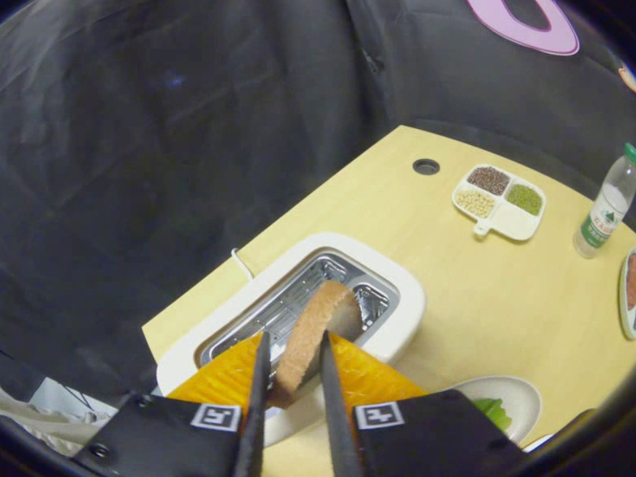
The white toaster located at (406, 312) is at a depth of 14.4 centimetres.
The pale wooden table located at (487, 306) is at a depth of 27.9 centimetres.
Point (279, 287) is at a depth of 18.4 centimetres.
